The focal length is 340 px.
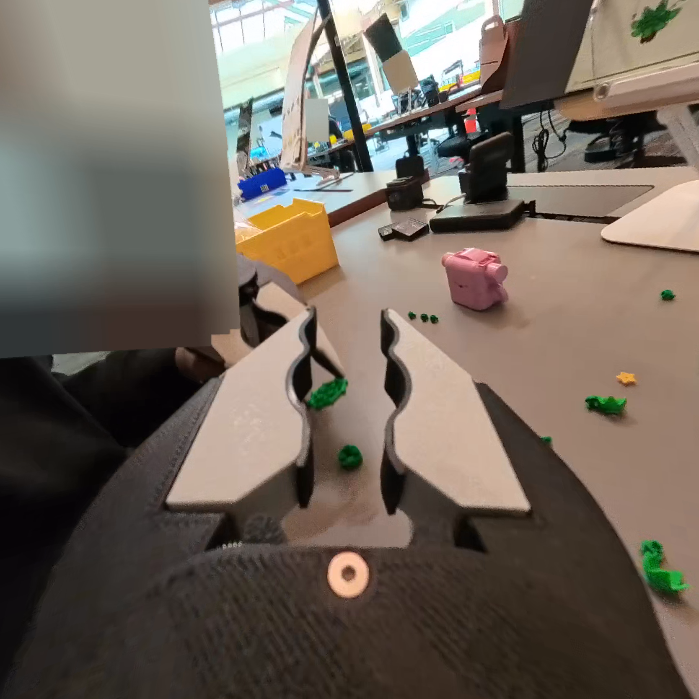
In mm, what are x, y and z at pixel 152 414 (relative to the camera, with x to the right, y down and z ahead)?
(-210, 69, 362)

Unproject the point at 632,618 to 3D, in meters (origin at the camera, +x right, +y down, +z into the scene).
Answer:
(0.041, 0.039, 0.050)

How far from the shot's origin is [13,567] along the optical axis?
184 millimetres

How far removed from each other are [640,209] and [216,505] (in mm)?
511

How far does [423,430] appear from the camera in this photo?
7.9 cm

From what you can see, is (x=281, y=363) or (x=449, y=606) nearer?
(x=449, y=606)

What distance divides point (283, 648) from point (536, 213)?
56.6 centimetres

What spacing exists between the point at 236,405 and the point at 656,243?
1.349 ft

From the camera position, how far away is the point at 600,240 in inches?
14.25

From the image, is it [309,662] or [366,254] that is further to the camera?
[366,254]

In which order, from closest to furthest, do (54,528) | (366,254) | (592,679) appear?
(592,679)
(54,528)
(366,254)

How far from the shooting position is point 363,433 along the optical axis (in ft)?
0.849

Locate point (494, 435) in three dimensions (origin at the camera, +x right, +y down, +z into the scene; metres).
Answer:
(0.033, 0.020, 0.078)

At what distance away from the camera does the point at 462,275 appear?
325 millimetres

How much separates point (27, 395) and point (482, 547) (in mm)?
339

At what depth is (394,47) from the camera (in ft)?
7.446

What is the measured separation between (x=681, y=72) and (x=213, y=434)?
37.2 cm

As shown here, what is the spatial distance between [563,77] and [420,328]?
278 mm

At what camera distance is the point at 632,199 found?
0.411m

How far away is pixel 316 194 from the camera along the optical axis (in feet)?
3.790

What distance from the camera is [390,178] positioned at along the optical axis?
928 mm

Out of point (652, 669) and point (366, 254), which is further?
point (366, 254)

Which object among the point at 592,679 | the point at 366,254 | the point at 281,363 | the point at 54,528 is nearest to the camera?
the point at 592,679
